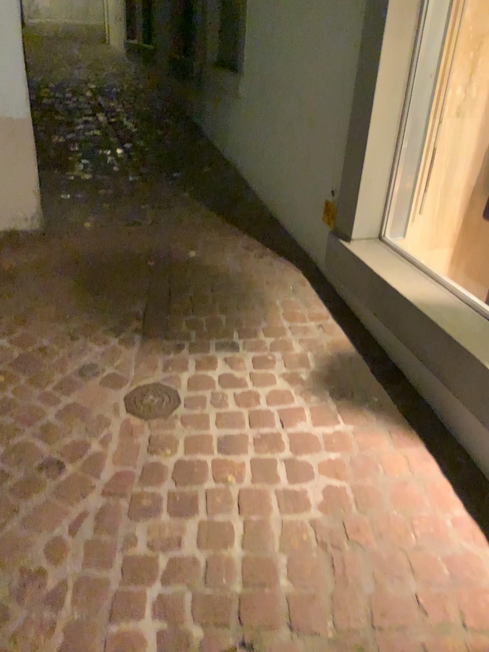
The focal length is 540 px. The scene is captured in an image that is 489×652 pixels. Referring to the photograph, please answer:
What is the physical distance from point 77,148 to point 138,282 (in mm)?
2277

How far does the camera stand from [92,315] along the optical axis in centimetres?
231

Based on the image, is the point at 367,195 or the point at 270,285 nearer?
the point at 367,195

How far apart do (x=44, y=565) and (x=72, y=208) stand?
2394 mm

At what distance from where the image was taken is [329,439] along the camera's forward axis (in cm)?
180

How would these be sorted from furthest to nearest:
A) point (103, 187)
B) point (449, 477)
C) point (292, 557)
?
point (103, 187)
point (449, 477)
point (292, 557)

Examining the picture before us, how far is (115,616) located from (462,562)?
89cm

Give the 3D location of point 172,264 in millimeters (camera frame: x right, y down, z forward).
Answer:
(-371, -316, 2800)

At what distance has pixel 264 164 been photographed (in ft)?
11.6

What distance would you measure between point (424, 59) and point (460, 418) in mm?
1443

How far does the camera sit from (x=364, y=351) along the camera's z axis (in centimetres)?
224

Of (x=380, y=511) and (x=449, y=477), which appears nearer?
(x=380, y=511)

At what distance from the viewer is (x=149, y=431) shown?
179cm

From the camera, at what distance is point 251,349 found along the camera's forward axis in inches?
87.0

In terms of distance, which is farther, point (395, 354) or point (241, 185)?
point (241, 185)

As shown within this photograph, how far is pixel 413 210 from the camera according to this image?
8.34ft

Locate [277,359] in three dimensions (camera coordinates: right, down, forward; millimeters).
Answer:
(131, 133, 2160)

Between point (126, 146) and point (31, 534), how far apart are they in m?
3.74

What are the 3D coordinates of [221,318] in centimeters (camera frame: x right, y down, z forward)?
(-10, -3, 238)

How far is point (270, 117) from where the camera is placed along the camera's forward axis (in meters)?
3.37

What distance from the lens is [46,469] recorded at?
1604 mm

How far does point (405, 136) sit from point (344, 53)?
1.53 ft

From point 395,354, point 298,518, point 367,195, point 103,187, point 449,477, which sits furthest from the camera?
point 103,187
